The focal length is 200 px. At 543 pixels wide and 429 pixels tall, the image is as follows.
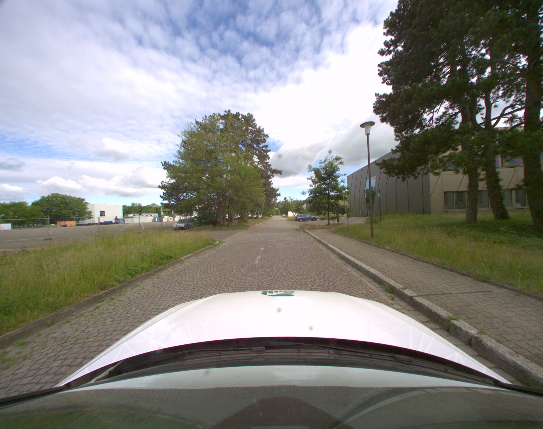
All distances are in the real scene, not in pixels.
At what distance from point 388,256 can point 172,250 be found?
314 inches

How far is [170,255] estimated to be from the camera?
7.28 m

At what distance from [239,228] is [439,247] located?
20605mm

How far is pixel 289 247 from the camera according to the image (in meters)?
9.64

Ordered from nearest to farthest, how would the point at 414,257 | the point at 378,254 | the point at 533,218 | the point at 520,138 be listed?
1. the point at 414,257
2. the point at 378,254
3. the point at 520,138
4. the point at 533,218

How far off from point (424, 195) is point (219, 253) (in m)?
25.5

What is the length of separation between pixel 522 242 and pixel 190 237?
13.3 meters

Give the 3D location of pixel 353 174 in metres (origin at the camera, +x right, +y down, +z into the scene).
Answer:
(17.83, -8.84, 46.47)

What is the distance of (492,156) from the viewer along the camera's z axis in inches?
323

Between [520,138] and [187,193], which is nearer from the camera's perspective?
[520,138]

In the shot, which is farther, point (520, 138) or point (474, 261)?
point (520, 138)

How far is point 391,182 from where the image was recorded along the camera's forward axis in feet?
102

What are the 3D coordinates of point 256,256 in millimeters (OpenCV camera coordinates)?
(-699, 1579, 7510)

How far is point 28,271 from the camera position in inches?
186

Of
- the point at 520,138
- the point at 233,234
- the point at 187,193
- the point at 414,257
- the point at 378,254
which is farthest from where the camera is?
the point at 187,193

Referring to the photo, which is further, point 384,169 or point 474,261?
point 384,169

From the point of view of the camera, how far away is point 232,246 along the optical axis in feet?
35.0

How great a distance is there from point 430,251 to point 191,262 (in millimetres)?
7838

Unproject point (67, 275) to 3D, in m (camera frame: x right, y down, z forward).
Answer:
(-4.76, 1.41, 4.66)

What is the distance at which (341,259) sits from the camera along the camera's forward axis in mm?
7092

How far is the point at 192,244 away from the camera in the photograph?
996 centimetres

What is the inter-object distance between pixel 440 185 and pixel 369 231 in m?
19.2

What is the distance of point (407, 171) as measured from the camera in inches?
490
